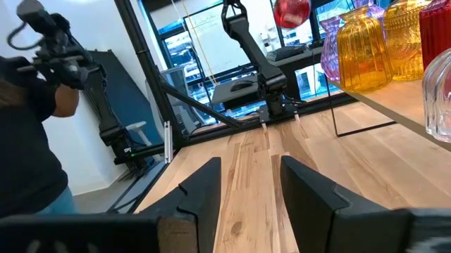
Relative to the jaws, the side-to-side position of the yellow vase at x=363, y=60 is 166 mm to the right.
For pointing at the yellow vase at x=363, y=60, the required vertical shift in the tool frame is up.
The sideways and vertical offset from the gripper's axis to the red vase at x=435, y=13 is 179 mm to the right and 80 mm up.
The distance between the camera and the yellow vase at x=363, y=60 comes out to 300 mm.
